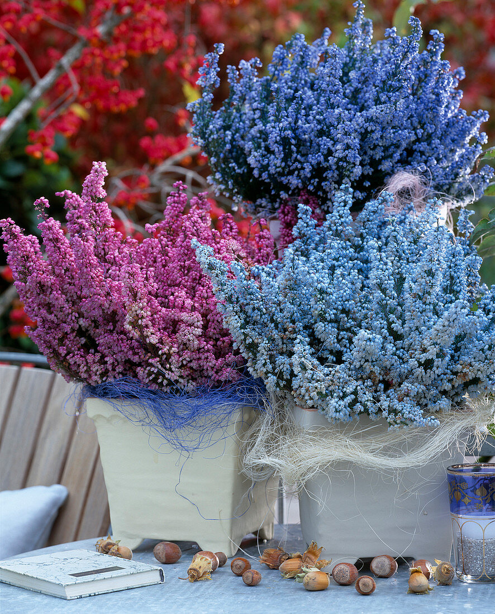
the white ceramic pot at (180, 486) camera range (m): 0.842
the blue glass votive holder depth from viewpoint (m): 0.757
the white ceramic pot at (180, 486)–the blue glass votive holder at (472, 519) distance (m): 0.243
